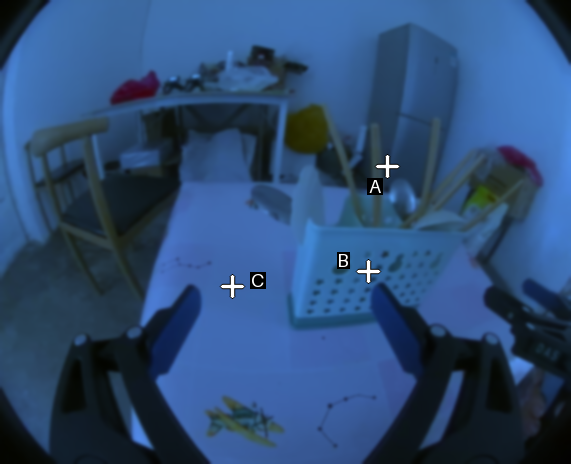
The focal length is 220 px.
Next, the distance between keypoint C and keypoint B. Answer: 6.9 in
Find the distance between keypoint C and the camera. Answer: 11.0 in
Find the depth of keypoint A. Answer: 67.2 in
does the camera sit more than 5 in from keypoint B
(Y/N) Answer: Y
